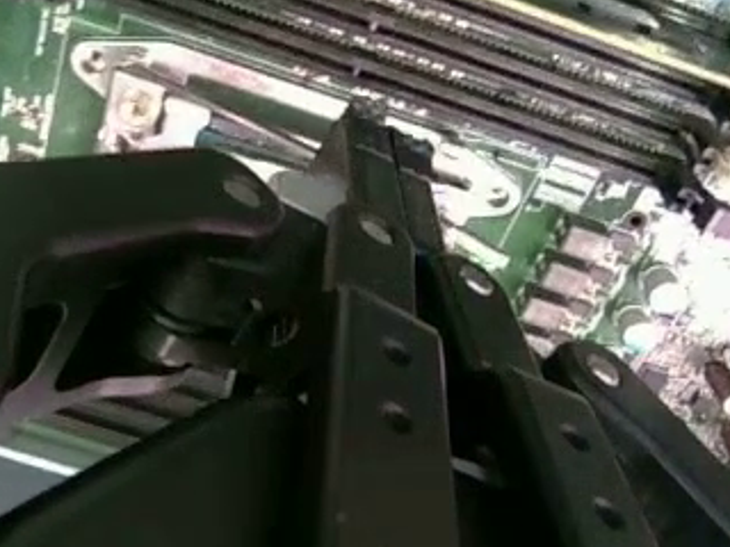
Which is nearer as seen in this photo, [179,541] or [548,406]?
[179,541]

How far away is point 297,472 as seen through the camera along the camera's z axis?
7.9cm

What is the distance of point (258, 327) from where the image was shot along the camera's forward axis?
0.110 meters

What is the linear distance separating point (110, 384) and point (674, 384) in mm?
172

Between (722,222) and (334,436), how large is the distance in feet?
0.444

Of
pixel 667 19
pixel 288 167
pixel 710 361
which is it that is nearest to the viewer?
pixel 667 19

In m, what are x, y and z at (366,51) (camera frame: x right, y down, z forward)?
(0.000, -0.046, 0.187)

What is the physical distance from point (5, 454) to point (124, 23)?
132 millimetres

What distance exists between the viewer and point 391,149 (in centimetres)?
14.9

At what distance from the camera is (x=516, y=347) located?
115 millimetres

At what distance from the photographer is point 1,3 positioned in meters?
0.183

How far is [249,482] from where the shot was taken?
78 mm

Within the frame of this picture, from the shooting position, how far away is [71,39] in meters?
0.187

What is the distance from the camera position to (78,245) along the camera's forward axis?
88 mm

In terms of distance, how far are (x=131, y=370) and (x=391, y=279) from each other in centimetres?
3.2

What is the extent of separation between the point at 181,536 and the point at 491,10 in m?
0.136

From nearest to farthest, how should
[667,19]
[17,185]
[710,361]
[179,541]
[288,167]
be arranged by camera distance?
1. [179,541]
2. [17,185]
3. [667,19]
4. [288,167]
5. [710,361]

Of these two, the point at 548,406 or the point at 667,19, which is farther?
the point at 667,19

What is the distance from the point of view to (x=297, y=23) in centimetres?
18.3

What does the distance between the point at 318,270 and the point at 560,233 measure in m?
0.109

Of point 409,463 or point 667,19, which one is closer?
point 409,463

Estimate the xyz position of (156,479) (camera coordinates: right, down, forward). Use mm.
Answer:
(-17, 17, 73)

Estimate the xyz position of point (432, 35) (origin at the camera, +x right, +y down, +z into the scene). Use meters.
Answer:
(0.013, -0.048, 0.181)
